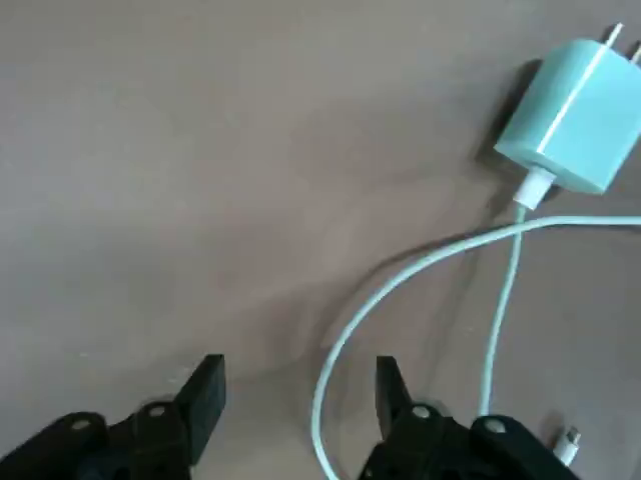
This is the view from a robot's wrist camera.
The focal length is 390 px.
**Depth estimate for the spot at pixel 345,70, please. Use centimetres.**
15.5

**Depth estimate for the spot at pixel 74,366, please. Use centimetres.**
17.6

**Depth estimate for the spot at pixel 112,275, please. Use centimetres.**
16.8

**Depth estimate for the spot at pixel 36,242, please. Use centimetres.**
16.2

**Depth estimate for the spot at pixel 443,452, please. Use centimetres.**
9.3

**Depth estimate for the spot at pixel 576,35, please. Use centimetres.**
15.7

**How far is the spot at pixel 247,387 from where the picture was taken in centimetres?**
18.4

